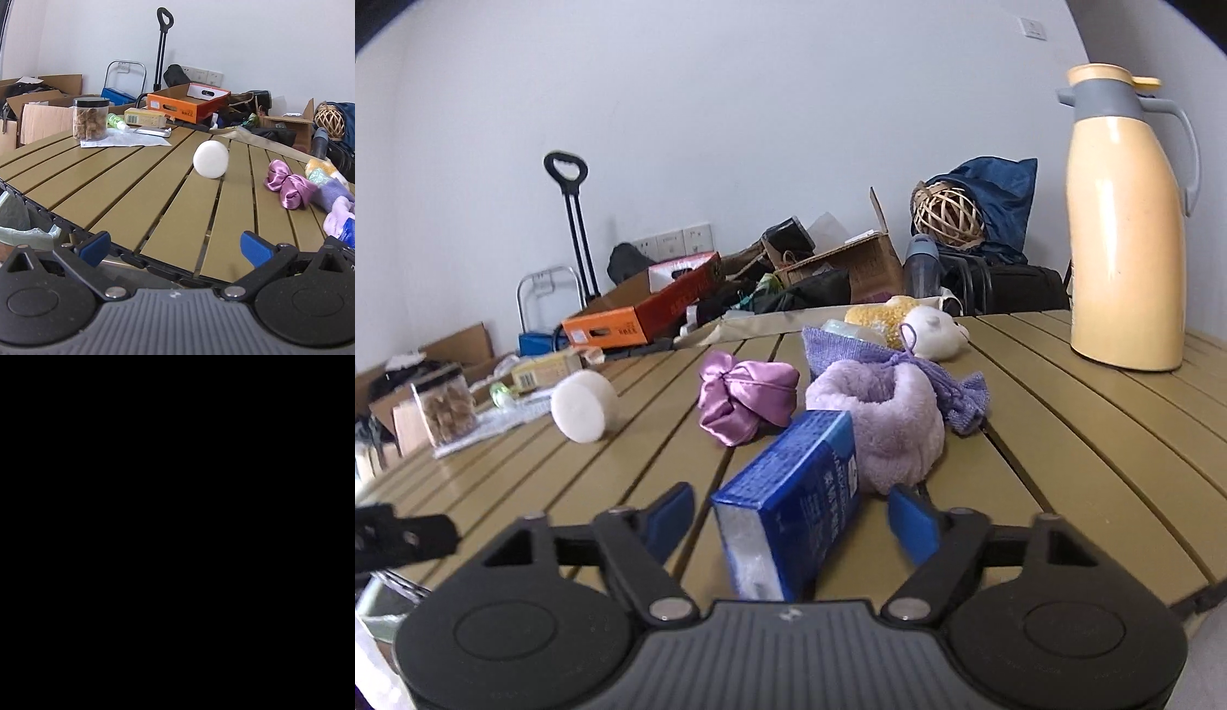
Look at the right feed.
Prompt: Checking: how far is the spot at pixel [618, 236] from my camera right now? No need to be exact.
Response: 114 centimetres

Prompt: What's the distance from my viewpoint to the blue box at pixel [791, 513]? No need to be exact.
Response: 12 centimetres

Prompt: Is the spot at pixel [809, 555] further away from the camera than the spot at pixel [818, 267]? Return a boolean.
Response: false

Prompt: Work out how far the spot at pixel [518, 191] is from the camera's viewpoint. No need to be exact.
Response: 108 centimetres

